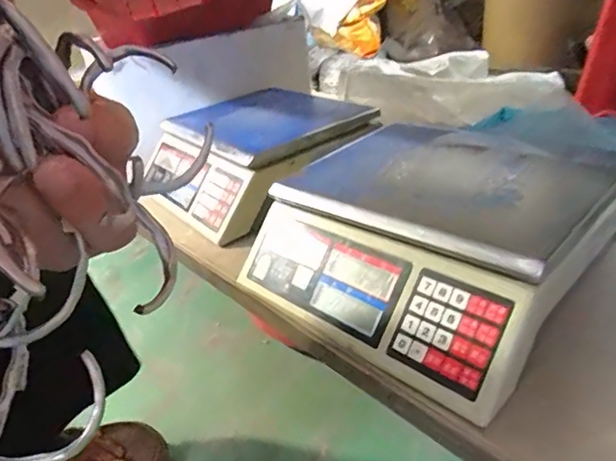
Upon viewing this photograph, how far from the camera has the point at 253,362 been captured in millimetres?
702

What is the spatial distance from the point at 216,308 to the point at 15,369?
580 millimetres

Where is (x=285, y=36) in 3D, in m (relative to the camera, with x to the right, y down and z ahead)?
(-0.043, -0.369, 0.879)

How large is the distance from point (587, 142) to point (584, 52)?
111.3 centimetres

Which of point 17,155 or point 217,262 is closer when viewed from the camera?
point 17,155

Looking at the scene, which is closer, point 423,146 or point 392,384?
point 392,384

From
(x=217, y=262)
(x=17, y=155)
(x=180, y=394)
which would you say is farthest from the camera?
(x=180, y=394)

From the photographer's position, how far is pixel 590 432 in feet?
1.03

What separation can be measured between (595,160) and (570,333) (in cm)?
17.3

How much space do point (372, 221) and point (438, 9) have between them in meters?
1.43

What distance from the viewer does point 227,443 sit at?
0.55m

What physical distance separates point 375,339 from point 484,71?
576mm

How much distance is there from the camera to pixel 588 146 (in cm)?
46.5

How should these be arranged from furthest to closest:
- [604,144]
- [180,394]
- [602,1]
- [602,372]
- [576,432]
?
[602,1] > [180,394] > [604,144] > [602,372] > [576,432]

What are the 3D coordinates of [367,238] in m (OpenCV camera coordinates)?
(0.053, 0.007, 0.415)

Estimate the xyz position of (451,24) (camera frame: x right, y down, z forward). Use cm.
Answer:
(47.8, -69.0, 156.4)

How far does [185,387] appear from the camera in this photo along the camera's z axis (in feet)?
2.37

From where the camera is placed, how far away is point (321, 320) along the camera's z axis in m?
0.42

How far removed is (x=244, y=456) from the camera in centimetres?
53.3

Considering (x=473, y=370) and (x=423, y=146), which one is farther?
(x=423, y=146)

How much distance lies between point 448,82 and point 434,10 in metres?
1.03

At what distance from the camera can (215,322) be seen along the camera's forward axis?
76.2 centimetres

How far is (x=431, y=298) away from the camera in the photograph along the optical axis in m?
0.36
